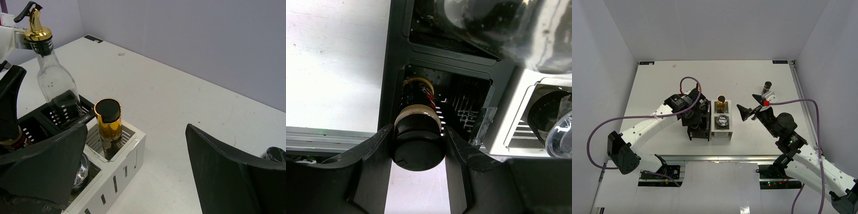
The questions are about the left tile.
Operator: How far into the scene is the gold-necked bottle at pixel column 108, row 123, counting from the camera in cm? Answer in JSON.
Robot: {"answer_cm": 28.5}
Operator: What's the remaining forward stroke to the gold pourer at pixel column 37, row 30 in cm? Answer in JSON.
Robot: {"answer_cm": 15.2}
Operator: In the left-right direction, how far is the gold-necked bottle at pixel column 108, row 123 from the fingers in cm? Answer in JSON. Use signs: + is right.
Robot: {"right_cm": -5.0}
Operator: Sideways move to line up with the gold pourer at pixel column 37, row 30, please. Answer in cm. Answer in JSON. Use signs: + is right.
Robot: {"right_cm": -14.0}
